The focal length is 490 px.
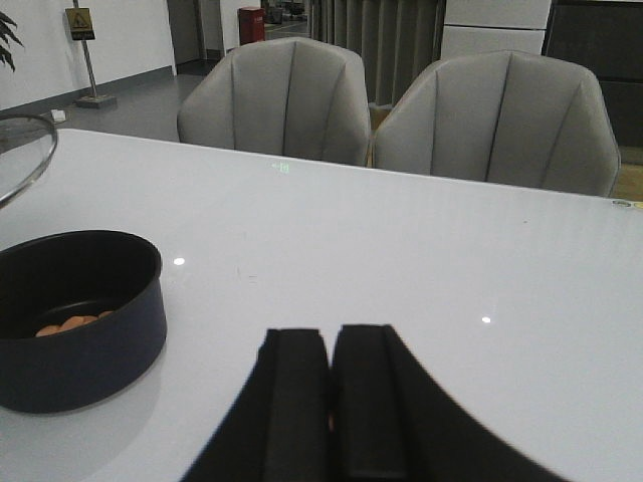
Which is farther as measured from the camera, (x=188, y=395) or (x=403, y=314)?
(x=403, y=314)

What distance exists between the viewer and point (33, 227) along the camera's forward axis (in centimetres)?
70.1

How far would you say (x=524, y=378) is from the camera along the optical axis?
0.445 m

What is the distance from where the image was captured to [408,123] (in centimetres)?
106.5

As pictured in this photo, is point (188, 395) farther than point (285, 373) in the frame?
Yes

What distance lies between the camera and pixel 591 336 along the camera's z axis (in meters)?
0.494

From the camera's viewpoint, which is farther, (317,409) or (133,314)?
(133,314)

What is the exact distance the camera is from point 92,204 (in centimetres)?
76.6

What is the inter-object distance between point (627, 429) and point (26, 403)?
1.565 ft

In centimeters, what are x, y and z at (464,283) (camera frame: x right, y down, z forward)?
(16.9, 6.3, 57.4)

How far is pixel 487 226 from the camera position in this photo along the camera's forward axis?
69.9 centimetres

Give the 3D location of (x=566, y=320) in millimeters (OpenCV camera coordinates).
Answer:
(256, 95, 517)

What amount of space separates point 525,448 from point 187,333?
12.49 inches

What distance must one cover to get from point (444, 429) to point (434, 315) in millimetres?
462

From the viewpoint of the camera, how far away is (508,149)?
105.4cm

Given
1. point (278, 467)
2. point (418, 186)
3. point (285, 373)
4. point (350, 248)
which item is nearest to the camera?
point (278, 467)

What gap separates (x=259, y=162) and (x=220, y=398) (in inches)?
22.51

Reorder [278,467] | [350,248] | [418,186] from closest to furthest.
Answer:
1. [278,467]
2. [350,248]
3. [418,186]

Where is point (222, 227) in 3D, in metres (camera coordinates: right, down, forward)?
(-0.136, -0.003, 0.698)

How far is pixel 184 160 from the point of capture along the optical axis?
938 millimetres

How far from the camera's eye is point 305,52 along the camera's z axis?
3.900 ft

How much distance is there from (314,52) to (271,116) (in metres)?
0.184

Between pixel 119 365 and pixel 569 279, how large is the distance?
49.1cm
